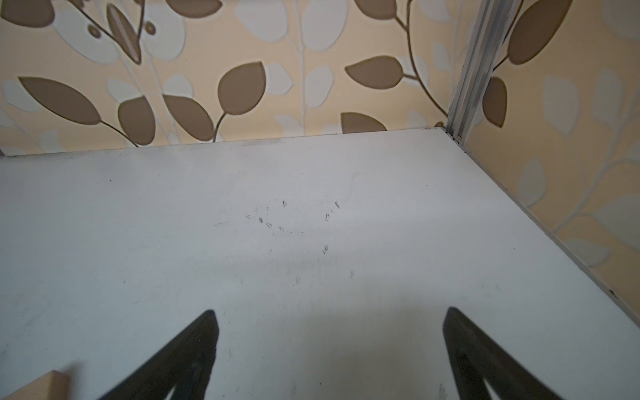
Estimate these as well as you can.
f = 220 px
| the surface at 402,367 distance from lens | 7 in |
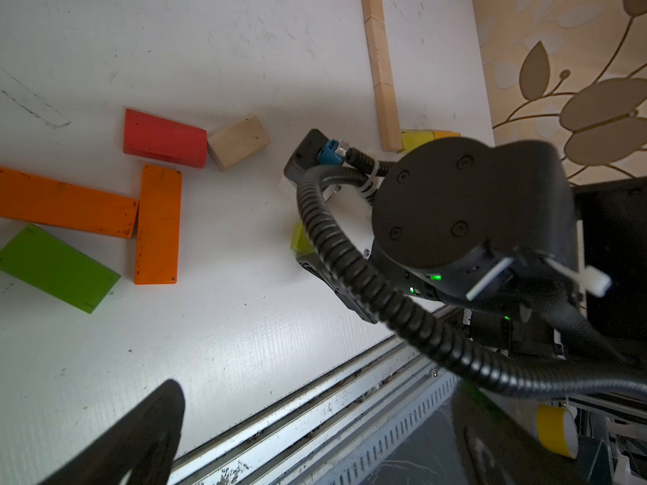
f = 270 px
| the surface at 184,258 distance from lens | 9 in |
